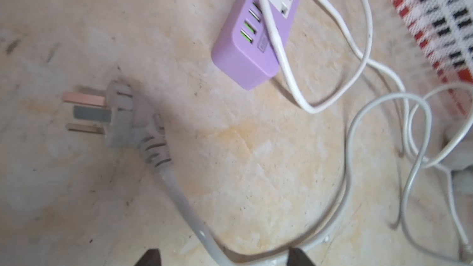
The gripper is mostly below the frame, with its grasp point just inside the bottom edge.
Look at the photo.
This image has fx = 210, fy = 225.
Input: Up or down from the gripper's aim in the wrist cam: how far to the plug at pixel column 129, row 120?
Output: up 4.0 centimetres
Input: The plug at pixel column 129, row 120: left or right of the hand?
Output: left
